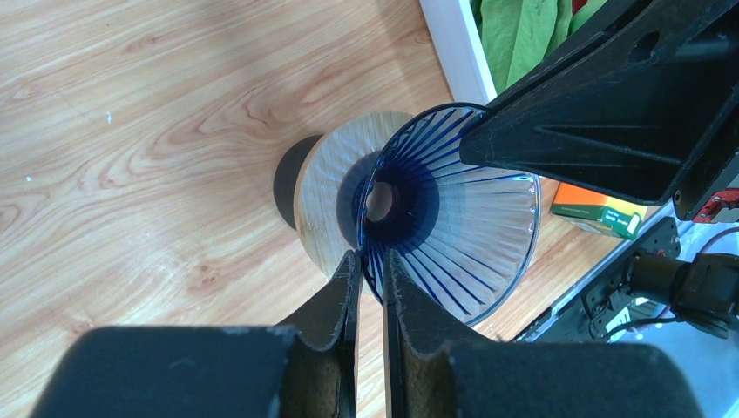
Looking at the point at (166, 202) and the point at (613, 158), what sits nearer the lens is the point at (613, 158).
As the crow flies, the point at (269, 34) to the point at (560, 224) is 39 centimetres.
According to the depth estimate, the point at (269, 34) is 30 centimetres from the camera.
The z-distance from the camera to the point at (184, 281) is 30 centimetres.
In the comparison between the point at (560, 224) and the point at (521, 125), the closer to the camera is the point at (521, 125).
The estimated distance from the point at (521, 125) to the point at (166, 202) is 26 centimetres.
